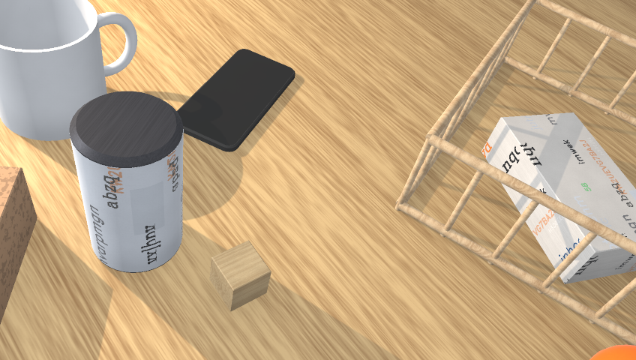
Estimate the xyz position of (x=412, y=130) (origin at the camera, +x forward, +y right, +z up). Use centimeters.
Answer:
(57.3, 9.7, 5.1)

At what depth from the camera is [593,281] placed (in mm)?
484

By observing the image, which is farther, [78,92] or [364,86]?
[364,86]

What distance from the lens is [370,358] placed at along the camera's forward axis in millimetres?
399

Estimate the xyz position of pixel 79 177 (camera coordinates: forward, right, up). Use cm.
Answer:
(34.6, -14.8, 0.2)

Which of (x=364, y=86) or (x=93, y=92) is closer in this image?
(x=93, y=92)

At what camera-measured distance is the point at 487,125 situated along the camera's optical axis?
0.601m

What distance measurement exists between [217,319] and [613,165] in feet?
1.253

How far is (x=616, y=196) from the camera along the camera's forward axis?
0.489 metres

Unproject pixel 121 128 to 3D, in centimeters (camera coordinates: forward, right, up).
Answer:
(33.5, -11.8, 3.1)

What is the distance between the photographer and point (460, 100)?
46.7 cm

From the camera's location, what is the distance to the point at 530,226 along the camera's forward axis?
0.509 metres

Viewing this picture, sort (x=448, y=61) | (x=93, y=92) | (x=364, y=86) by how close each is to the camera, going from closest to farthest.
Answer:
(x=93, y=92), (x=364, y=86), (x=448, y=61)

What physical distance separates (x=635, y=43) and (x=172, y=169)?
1.685ft

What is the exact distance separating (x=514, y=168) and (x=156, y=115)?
33.5 centimetres

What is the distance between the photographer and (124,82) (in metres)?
0.541

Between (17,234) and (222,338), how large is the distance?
0.517 feet

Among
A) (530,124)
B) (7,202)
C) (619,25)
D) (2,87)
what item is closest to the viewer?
(7,202)

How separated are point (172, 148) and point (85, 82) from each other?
169 millimetres

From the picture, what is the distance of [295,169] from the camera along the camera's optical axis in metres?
0.506

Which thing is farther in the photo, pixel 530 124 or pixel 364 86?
pixel 364 86

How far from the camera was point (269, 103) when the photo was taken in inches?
21.56

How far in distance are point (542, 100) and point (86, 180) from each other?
0.518 metres
